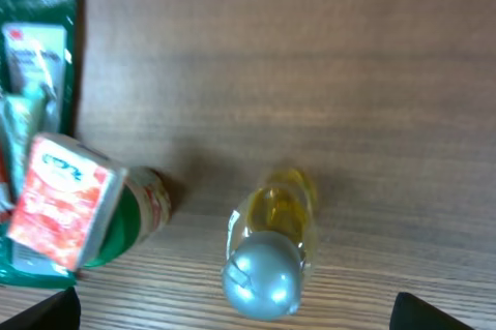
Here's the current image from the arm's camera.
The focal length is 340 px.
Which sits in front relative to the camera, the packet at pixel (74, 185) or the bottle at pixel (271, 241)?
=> bottle
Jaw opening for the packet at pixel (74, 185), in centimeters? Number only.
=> 5.6
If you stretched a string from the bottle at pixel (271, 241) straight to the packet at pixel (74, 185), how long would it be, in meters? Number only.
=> 0.132
